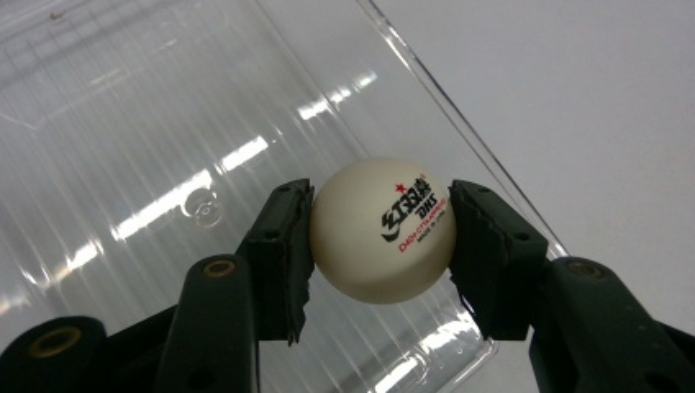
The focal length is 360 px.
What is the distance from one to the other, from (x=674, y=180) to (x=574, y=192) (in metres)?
0.058

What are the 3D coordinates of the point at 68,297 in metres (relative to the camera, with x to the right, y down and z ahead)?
(-0.118, 0.043, 0.149)

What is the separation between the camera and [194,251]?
6.20 inches

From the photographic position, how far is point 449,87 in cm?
18.4

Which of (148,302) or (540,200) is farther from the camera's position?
(540,200)

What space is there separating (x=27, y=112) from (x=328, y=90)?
0.455ft

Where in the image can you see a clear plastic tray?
[123,123]

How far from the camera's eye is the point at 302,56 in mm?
179

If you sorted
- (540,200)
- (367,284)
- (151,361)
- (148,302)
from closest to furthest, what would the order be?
(151,361)
(367,284)
(148,302)
(540,200)

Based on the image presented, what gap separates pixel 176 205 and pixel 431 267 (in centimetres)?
12.4

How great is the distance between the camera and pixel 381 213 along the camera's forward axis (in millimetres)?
84

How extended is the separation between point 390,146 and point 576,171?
98 mm

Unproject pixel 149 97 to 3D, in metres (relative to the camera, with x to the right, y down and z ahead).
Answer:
(-0.094, -0.047, 0.168)

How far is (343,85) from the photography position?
0.178 m

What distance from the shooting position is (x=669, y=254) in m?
0.179

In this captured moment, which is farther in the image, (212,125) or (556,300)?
(212,125)

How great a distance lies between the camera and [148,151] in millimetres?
163

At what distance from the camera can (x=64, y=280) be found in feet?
0.493
